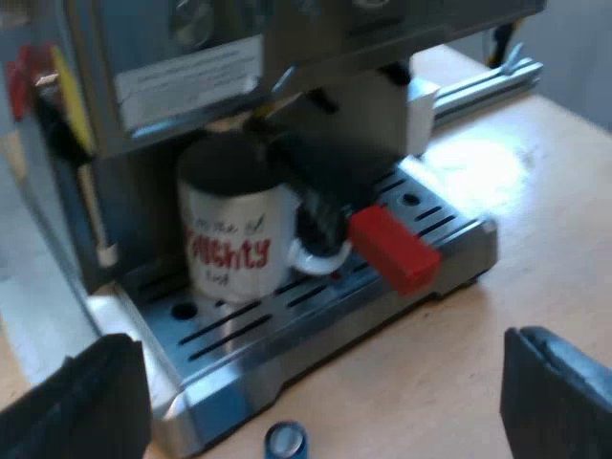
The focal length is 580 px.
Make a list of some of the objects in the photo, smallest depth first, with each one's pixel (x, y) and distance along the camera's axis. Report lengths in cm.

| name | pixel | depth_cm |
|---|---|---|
| silver espresso machine | [131, 84] | 24.2 |
| red block | [409, 265] | 26.0 |
| white mug | [239, 219] | 36.7 |

